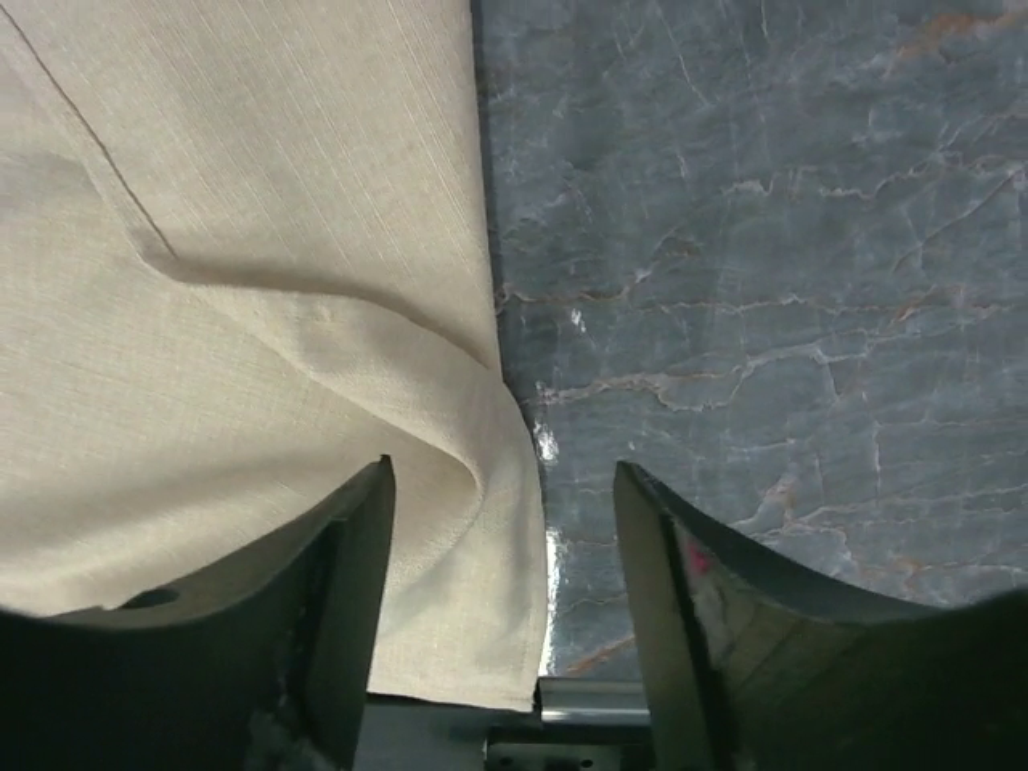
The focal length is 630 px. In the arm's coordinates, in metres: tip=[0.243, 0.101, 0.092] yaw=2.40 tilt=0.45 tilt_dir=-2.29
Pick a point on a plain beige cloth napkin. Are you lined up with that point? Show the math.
Plain beige cloth napkin: at (248, 305)
Where the gripper would land: (506, 350)
Offset right in the picture: about -0.085 m
Offset up in the picture: about 0.021 m
Picture right, in the arm's axes = (cos(yaw), sin(yaw)) = (cos(2.40), sin(2.40)) = (-0.737, 0.675)
Picture up, in the arm's axes = (-sin(yaw), cos(yaw)) = (-0.675, -0.737)
Move = offset right * picture right + offset up * picture up = -0.085 * (-0.737, 0.675) + 0.021 * (-0.675, -0.737) = (0.048, -0.073) m
Goal = tip + move = (0.243, 0.101) + (0.048, -0.073) = (0.291, 0.028) m
Length of the move = sqrt(0.048^2 + (-0.073)^2) = 0.087 m
Lined up (within 0.02 m)? 0.087 >= 0.02, so no
